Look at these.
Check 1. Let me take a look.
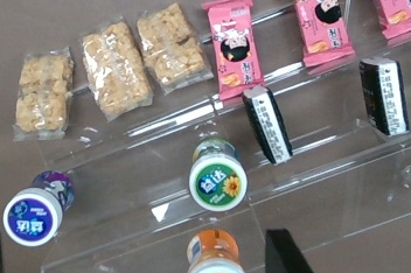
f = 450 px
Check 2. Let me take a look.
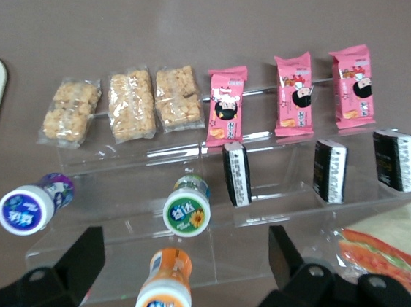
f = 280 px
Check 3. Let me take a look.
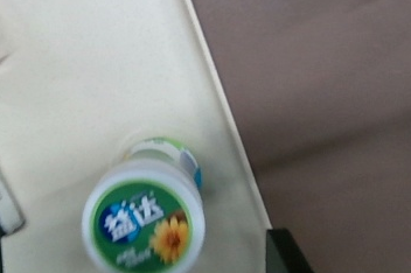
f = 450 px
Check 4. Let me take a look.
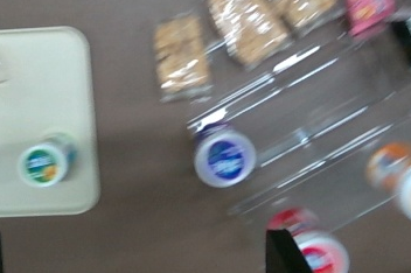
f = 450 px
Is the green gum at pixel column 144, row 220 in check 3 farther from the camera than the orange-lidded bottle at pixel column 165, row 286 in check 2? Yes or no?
no
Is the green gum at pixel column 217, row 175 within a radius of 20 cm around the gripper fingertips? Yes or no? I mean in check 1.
no
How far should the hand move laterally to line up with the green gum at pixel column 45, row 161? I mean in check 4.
13.9 cm left
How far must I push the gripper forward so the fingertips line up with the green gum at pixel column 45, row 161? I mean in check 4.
38.5 cm
